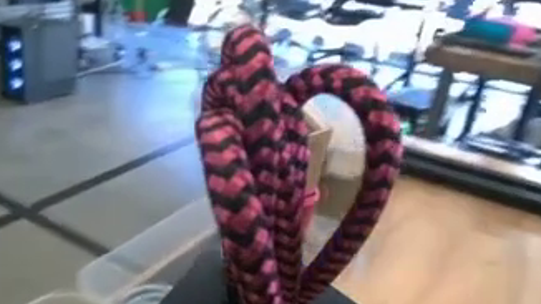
### I'd like the distance from the camera to the surface at (55, 20). (Unit: centimeters)
349

### What distance separates the surface at (90, 112) from the camera in centimeters?
346

### Camera-to-surface at (140, 12) range in centimeters?
512

### Work out how far the surface at (55, 225) is from the surface at (55, 20). (Unit: centimeters)
191

### How much distance separates the camera from the surface at (55, 225) in centimeters?
209

### Camera-to-surface at (412, 107) range in centimeters?
252

### Quick one: the surface at (251, 63) nearer the lens than the surface at (22, 173)? (yes/no)
Yes

